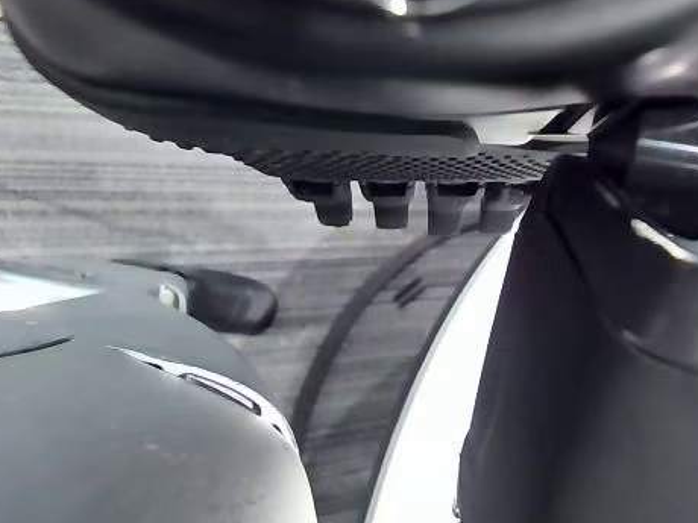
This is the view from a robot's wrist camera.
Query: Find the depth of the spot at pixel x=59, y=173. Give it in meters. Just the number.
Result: 0.574
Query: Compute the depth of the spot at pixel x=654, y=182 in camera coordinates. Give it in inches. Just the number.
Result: 1.9
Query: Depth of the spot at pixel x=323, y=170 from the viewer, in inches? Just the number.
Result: 3.7
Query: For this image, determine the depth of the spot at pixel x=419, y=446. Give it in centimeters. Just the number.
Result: 25.7
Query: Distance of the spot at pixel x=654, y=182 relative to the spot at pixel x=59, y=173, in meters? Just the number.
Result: 0.644
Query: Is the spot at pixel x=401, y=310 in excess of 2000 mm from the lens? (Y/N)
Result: N
